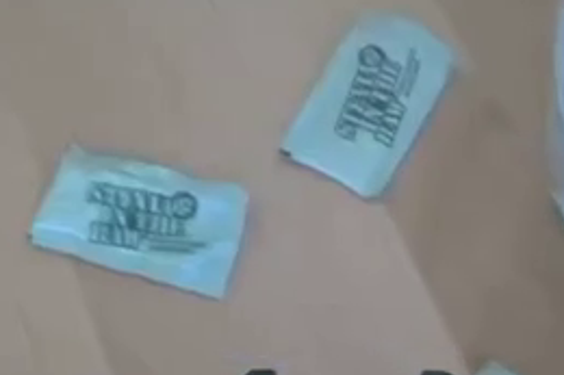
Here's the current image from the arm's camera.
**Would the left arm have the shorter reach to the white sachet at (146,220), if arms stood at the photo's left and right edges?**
Yes

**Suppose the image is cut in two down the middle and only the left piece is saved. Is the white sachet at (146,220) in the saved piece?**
Yes

